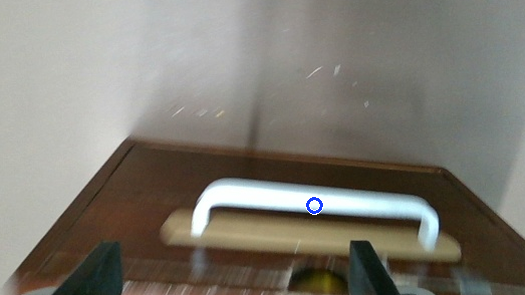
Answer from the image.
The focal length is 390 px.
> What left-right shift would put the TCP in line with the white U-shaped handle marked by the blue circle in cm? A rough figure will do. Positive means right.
5
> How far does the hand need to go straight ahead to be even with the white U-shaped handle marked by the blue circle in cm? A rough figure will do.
9
